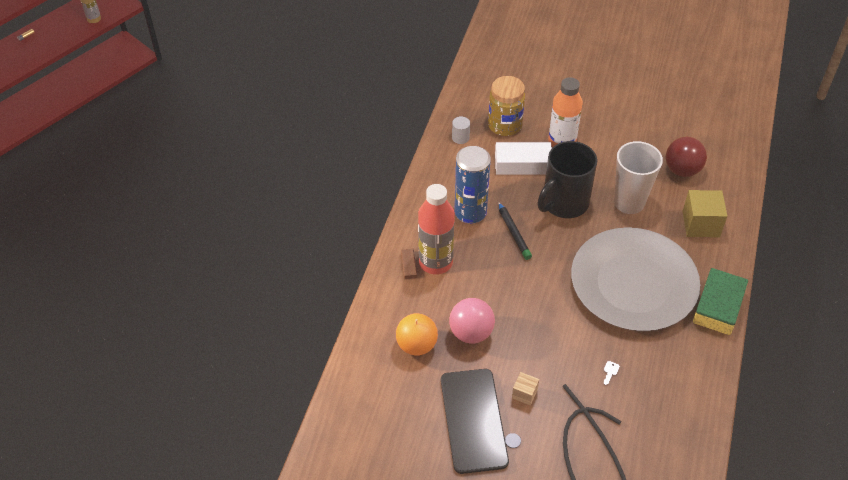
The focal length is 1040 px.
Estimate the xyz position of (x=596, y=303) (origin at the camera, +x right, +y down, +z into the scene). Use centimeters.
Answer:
(26.1, 9.6, 157.1)

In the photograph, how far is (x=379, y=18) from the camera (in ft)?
11.268

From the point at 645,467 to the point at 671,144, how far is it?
0.569 m

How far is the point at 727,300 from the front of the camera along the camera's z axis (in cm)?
155.0

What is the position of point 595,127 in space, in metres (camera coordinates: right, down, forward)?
(0.300, -0.197, 1.819)

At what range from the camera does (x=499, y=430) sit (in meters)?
1.444

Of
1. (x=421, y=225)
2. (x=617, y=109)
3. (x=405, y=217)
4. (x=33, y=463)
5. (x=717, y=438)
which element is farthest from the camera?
(x=33, y=463)

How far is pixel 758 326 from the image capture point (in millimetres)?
2674

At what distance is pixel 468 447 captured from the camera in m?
1.428

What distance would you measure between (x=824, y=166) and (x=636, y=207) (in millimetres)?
1576

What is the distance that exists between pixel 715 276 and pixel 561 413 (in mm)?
330

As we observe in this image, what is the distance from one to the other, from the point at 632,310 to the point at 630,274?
6.8 cm

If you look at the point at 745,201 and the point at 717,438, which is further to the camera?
the point at 745,201

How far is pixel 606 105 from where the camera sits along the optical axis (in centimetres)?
185.3

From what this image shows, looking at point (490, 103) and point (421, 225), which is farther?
point (490, 103)

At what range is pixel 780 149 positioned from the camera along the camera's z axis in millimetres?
3060

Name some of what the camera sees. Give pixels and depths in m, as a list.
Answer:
- ball (686, 156): 1.697 m

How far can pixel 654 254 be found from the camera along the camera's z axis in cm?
163.5
